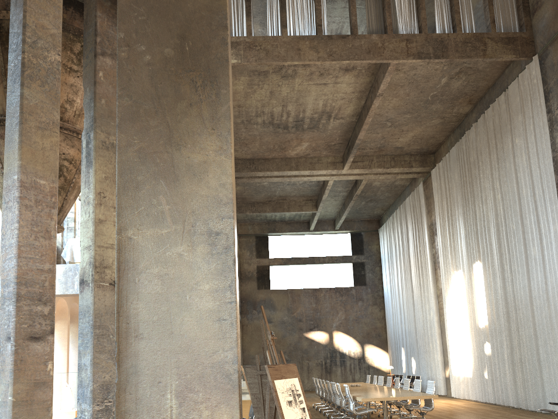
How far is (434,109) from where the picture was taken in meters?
17.1

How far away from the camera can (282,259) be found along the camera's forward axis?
28784mm

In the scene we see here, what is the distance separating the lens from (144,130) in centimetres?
505

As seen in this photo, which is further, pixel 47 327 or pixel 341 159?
pixel 341 159

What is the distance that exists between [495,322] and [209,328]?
41.6 ft

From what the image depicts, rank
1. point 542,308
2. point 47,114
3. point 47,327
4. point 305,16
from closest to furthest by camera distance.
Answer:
point 47,327 → point 47,114 → point 542,308 → point 305,16

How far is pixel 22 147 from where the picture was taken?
415 cm

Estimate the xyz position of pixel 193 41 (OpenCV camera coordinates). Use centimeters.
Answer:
(-84, -164, 535)

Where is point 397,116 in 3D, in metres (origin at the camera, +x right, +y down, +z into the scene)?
(3.88, -2.99, 17.47)

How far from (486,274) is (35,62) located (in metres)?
14.2

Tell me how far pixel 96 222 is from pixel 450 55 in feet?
34.6

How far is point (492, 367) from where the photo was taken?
14823mm

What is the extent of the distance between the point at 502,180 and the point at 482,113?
9.16 ft

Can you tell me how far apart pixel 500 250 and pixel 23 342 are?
13.7m

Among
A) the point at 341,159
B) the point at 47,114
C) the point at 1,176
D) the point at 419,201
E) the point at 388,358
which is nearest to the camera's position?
the point at 47,114

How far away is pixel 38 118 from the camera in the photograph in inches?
170

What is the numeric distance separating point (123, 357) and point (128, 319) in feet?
1.12

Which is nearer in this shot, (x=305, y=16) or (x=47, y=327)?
(x=47, y=327)

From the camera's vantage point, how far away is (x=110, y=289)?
19.1 ft

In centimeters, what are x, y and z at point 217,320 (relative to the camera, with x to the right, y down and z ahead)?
(-55, 100, 455)

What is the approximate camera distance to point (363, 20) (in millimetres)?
19708

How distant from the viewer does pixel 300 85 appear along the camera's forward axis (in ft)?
50.4
